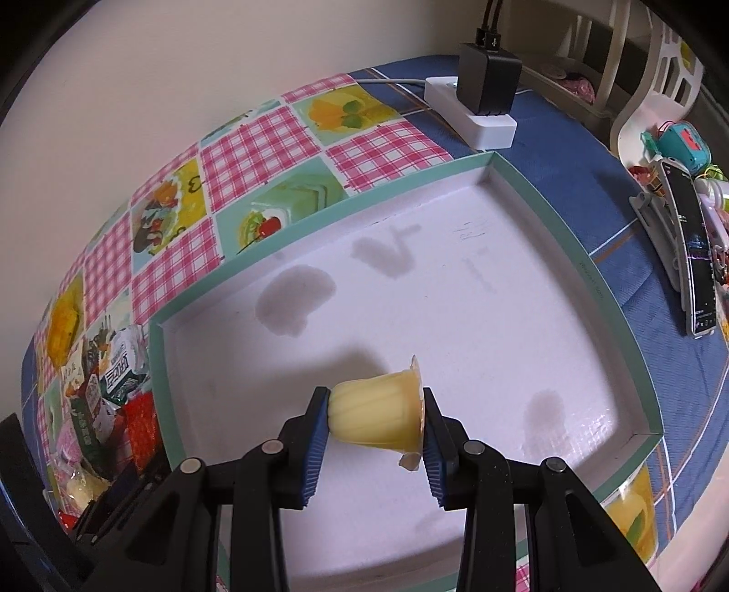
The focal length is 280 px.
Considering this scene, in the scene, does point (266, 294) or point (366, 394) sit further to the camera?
point (266, 294)

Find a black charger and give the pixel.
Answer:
(488, 87)

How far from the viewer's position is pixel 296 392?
165 millimetres

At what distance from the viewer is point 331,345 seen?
0.17m

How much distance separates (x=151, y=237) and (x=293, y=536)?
0.32 m

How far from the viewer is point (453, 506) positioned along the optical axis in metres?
0.06

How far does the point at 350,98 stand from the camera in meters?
0.26

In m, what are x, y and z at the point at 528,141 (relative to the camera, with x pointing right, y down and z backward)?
(0.164, -0.184, -0.209)

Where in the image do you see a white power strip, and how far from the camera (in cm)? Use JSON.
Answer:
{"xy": [486, 132], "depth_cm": 19.1}

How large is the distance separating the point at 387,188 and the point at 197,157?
26.5 centimetres

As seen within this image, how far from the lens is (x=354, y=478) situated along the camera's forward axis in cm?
14.4

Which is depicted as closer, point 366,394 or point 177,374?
point 366,394

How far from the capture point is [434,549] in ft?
0.40

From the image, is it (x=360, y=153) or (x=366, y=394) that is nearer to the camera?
(x=366, y=394)

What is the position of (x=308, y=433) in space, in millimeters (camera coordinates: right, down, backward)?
(-20, 37, -84)

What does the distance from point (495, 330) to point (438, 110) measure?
24.3 cm

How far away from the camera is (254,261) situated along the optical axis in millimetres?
182

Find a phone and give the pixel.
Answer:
(693, 246)

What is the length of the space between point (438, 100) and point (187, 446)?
1.270 feet

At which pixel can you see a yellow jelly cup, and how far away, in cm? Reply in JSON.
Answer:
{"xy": [376, 410], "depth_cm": 10.0}

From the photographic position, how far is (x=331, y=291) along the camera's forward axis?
0.595 ft
